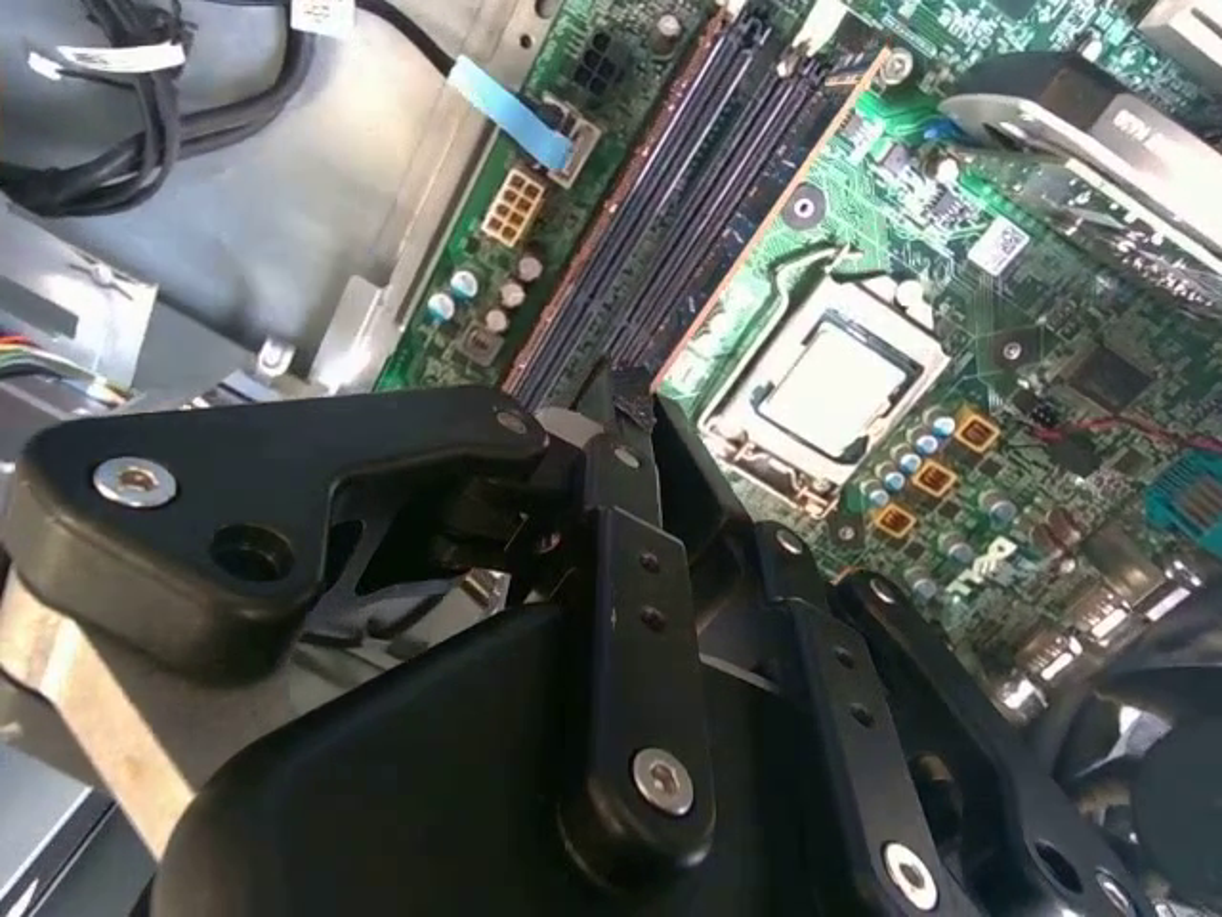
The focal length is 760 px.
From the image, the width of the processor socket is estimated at 7 cm.
